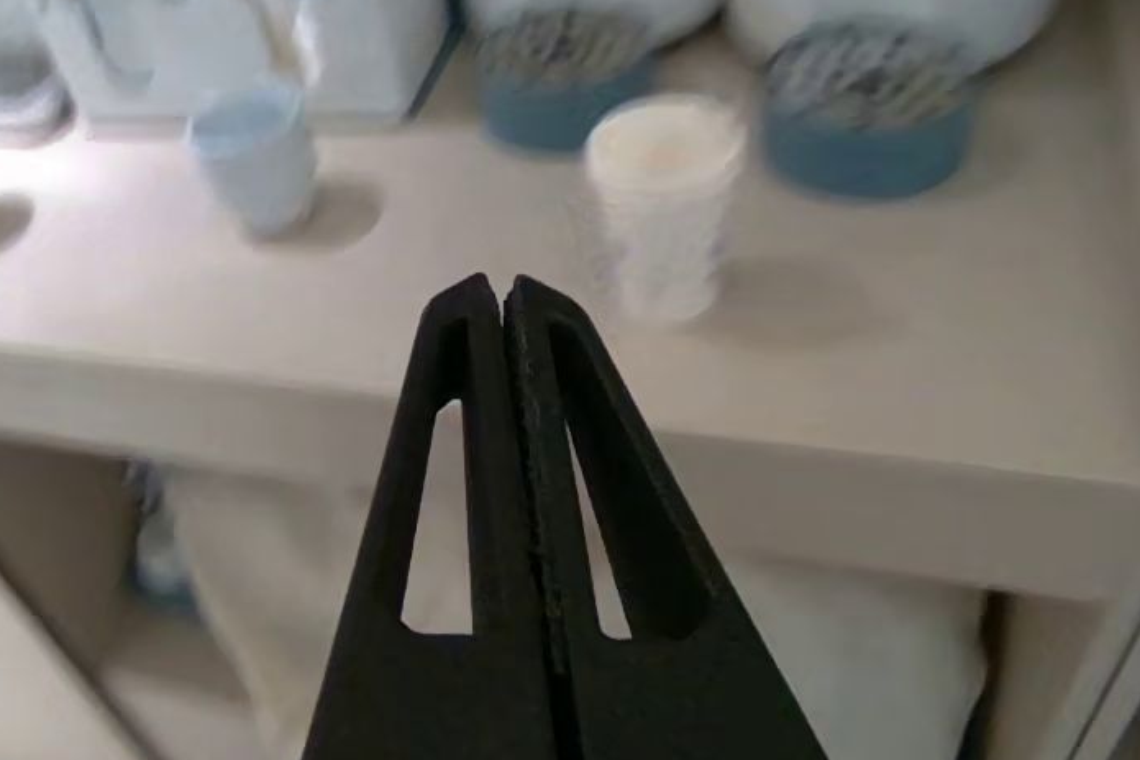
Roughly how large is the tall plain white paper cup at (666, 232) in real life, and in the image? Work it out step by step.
Real span ≈ 11.8 cm
Endpoints: (666, 96), (666, 322)
Apparent span = 322 - 96 = 226 px
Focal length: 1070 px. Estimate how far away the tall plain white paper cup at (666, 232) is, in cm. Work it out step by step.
Depth = focal length * real span / apparent span = 1070 * 11.8 / 226 = 55.9 cm
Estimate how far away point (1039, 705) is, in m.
0.650
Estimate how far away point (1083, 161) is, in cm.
60.4
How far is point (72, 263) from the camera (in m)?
0.726
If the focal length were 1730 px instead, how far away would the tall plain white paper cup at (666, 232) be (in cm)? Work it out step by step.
Depth = focal length * real span / apparent span = 1730 * 11.8 / 226 = 90.3 cm
